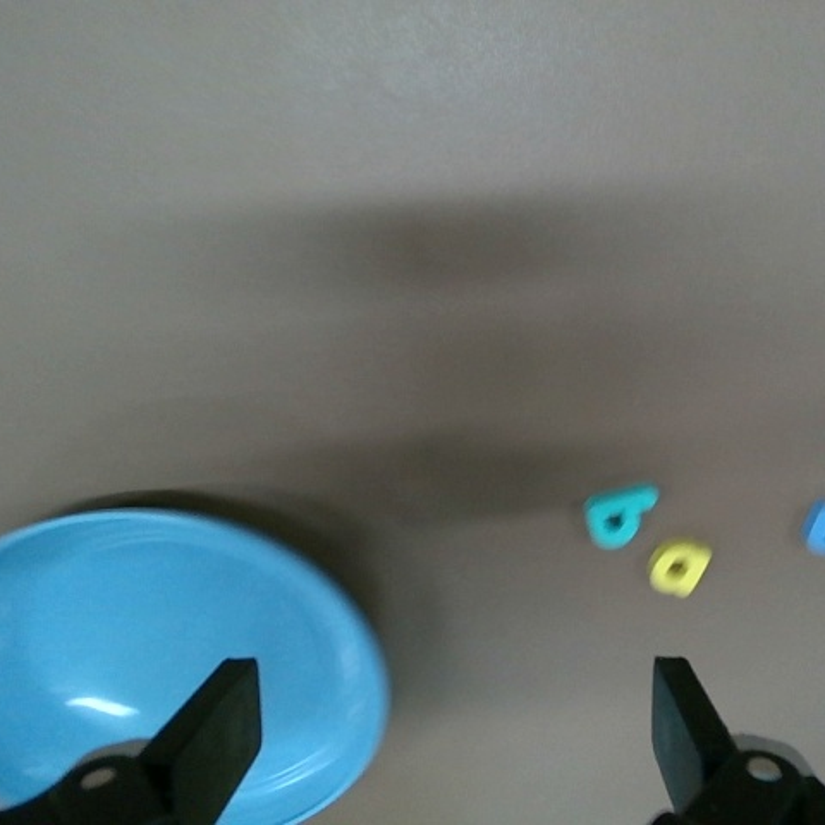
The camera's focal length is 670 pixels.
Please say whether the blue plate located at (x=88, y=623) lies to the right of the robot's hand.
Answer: no
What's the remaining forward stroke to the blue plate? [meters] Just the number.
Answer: 0.135
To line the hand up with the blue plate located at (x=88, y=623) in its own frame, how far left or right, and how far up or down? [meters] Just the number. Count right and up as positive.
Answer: -0.179, -0.043
